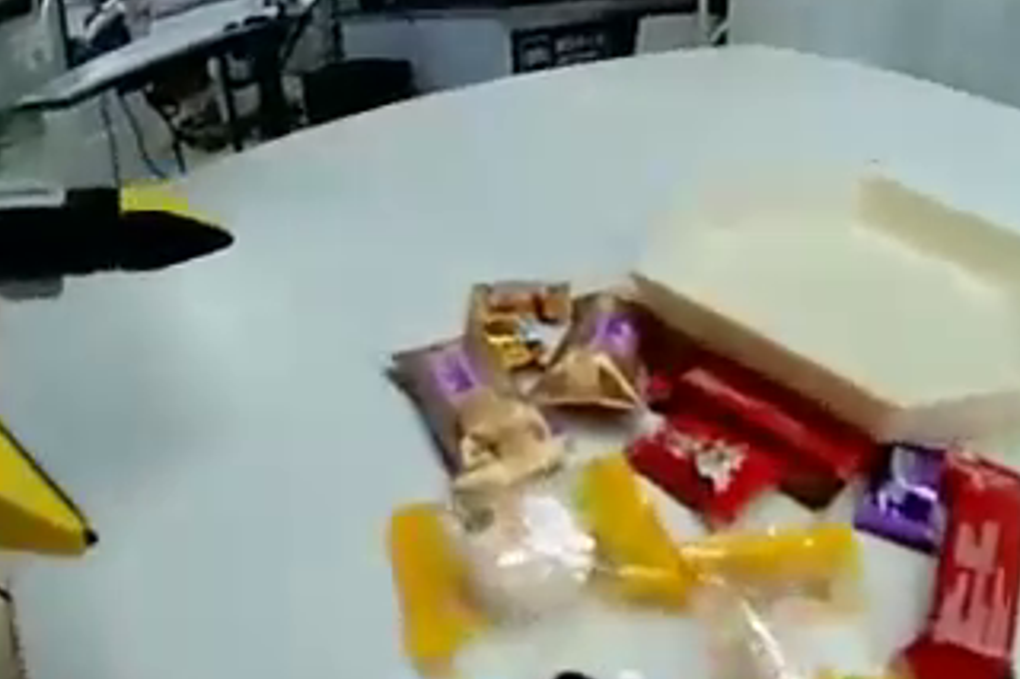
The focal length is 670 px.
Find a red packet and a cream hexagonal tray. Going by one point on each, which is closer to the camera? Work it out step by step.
Red packet: at (696, 460), depth ≈ 19.8 cm
Cream hexagonal tray: at (910, 313), depth ≈ 28.1 cm
Depths: 19.8 < 28.1
Closer to the camera: red packet
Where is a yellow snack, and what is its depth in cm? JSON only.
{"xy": [642, 556], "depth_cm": 17.3}
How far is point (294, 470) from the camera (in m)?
0.21
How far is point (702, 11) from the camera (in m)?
2.33
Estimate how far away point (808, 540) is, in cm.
16.9
